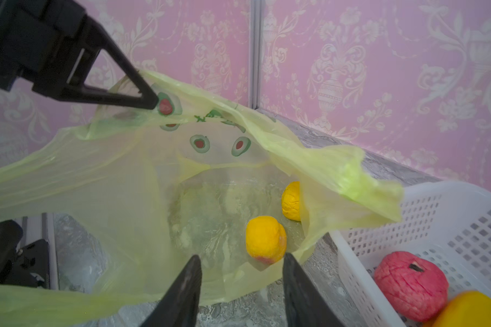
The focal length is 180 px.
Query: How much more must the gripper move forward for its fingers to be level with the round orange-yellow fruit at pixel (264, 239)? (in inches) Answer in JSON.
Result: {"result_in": 5.1}
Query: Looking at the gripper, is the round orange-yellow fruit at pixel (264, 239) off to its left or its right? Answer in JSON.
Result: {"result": "right"}
